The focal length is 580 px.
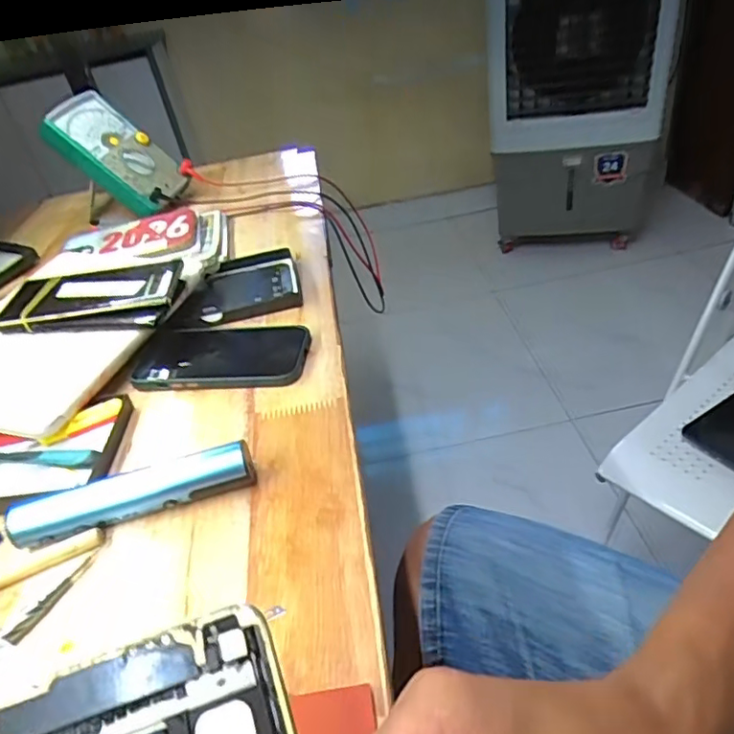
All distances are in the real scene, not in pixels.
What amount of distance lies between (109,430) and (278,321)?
0.176m

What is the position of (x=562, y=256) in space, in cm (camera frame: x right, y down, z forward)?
(59.4, -33.6, 177.0)

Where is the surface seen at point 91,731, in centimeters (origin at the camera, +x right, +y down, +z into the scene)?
(-7.8, 10.3, 16.5)

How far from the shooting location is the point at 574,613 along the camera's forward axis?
44.5 cm

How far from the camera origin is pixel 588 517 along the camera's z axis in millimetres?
1250

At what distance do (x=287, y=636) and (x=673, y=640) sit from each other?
18.5cm

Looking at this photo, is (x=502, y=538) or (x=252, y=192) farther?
(x=252, y=192)

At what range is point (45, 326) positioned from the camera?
20.80 inches

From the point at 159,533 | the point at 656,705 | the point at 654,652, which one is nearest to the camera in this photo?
the point at 656,705

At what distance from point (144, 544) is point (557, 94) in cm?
147.4

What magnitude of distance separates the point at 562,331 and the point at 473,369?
282 millimetres

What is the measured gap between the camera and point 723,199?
6.699ft

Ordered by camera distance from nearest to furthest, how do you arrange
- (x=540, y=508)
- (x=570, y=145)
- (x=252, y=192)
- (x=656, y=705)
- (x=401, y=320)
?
(x=656, y=705), (x=252, y=192), (x=540, y=508), (x=570, y=145), (x=401, y=320)

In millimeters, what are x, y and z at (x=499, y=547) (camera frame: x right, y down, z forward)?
(112, 153, 495)

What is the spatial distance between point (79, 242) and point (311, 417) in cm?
44.7

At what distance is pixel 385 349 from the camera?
6.066ft

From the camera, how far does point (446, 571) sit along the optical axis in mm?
502

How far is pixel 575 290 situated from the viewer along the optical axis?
168.8 cm

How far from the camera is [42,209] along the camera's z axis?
99.9 centimetres

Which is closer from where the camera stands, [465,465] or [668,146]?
[465,465]

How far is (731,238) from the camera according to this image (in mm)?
1779

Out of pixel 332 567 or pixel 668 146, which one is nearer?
pixel 332 567

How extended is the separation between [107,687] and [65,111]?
31.18 inches
